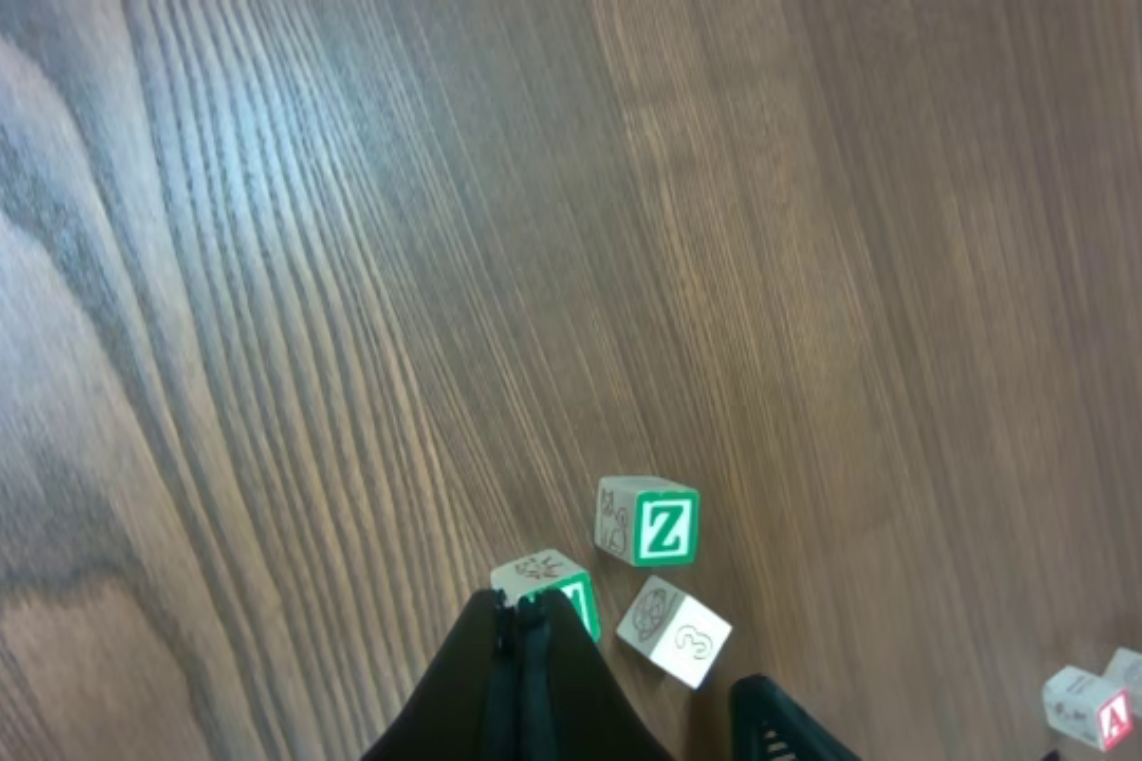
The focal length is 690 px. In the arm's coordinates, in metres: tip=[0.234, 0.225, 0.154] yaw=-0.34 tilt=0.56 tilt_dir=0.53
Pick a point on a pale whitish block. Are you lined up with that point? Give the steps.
Pale whitish block: pixel (677, 633)
Where the gripper would land: (350, 455)
Error right in the image: about 0.125 m
Error up in the image: about -0.075 m
Image right, in the arm's axes = (cos(yaw), sin(yaw)) = (cos(-0.34), sin(-0.34)) = (0.943, -0.333)
Image up, in the arm's axes = (-sin(yaw), cos(yaw)) = (0.333, 0.943)
Move = error right * image right + error up * image up = 0.125 * (0.943, -0.333) + (-0.075) * (0.333, 0.943) = (0.093, -0.112) m
Goal = tip + move = (0.234, 0.225) + (0.093, -0.112) = (0.327, 0.113) m
Distance to move = sqrt(0.093^2 + (-0.112)^2) = 0.146 m
Lined up (within 0.02 m)? 0.146 >= 0.02, so no
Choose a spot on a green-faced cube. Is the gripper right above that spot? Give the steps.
Green-faced cube: pixel (648, 506)
Where the gripper would land: (350, 455)
Error right in the image: about 0.108 m
Error up in the image: about -0.021 m
Image right, in the arm's axes = (cos(yaw), sin(yaw)) = (cos(-0.34), sin(-0.34)) = (0.943, -0.333)
Image up, in the arm's axes = (-sin(yaw), cos(yaw)) = (0.333, 0.943)
Move = error right * image right + error up * image up = 0.108 * (0.943, -0.333) + (-0.021) * (0.333, 0.943) = (0.095, -0.056) m
Goal = tip + move = (0.234, 0.225) + (0.095, -0.056) = (0.329, 0.169) m
Distance to move = sqrt(0.095^2 + (-0.056)^2) = 0.110 m
Lined up (within 0.02 m)? 0.110 >= 0.02, so no
